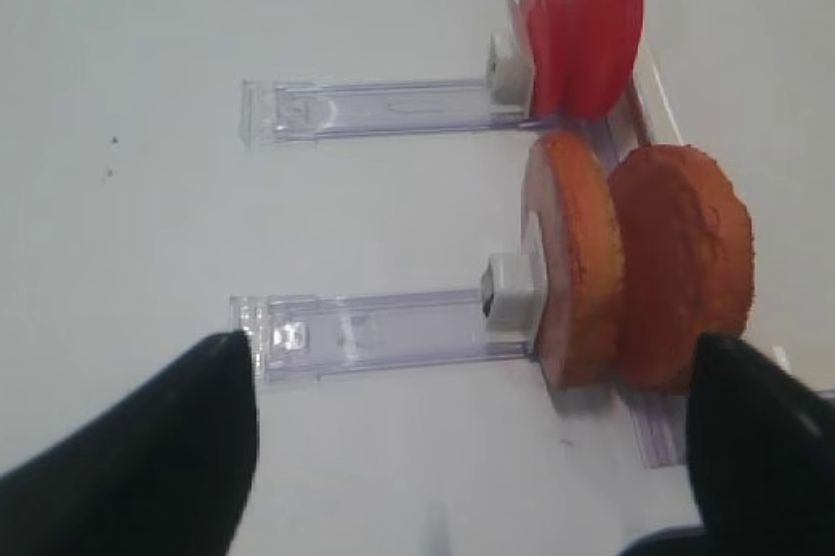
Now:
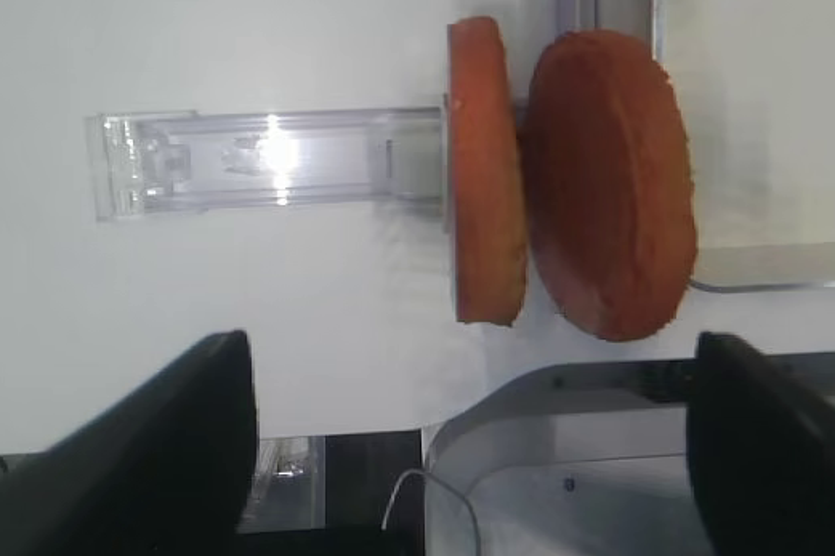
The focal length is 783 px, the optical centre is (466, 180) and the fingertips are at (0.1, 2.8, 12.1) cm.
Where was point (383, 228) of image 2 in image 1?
[480, 377]
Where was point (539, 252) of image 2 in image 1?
[620, 350]
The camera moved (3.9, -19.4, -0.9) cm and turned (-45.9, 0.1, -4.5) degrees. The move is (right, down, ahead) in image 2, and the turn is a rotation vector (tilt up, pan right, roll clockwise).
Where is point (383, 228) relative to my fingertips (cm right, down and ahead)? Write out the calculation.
In image 1: (480, 377)
Lens distortion: small
Corrected for the turn = (480, 377) rotated by (45.9, -0.1, 4.5) degrees = (491, -304)
Disparity in y = -304 - 228 = -532 px
Pixels from centre = -304 - 180 = -484 px
Depth = (focal length * move down - pixels from centre * move ahead) / disparity = (783 * (-19.4) - (-484) * (-0.9)) / (-532) = (-15190.2 - 435.6) / (-532) = -15625.8 / (-532) = 29.4 cm
Right of the camera = (x - centre x) * depth / focal length = (383 - 466) * 29.4 / 783 = -3.1 cm
Down from the camera = (y - centre y) * depth / focal length = (228 - 180) * 29.4 / 783 = 1.8 cm
Offset = (right, down, depth) - fingertips = (-3.1, 1.8, 29.4) - (0.1, 2.8, 12.1) = (-3.2, -1.0, 17.3) cm
Between the fingers? no
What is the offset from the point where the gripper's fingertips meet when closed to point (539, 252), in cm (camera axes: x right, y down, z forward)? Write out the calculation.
In image 1: (620, 350)
Lens distortion: small
Corrected for the turn = (620, 350) rotated by (45.9, -0.1, 4.5) degrees = (657, -325)
Disparity in y = -325 - 252 = -577 px
Pixels from centre = -325 - 180 = -505 px
Depth = (focal length * move down - pixels from centre * move ahead) / disparity = (783 * (-19.4) - (-505) * (-0.9)) / (-577) = (-15190.2 - 454.5) / (-577) = -15644.7 / (-577) = 27.1 cm
Right of the camera = (x - centre x) * depth / focal length = (539 - 466) * 27.1 / 783 = 2.5 cm
Down from the camera = (y - centre y) * depth / focal length = (252 - 180) * 27.1 / 783 = 2.5 cm
Offset = (right, down, depth) - fingertips = (2.5, 2.5, 27.1) - (0.1, 2.8, 12.1) = (2.4, -0.3, 15.0) cm
Between the fingers? no
